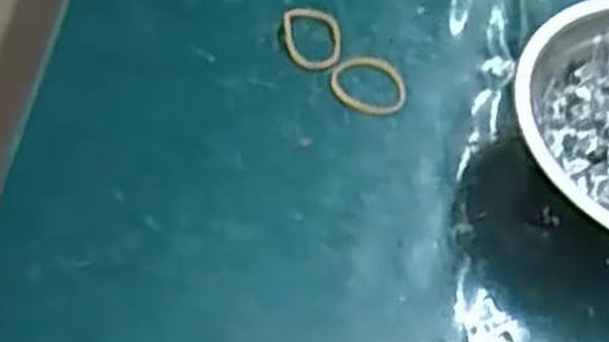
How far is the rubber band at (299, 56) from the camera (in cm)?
40.2
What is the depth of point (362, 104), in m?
0.391
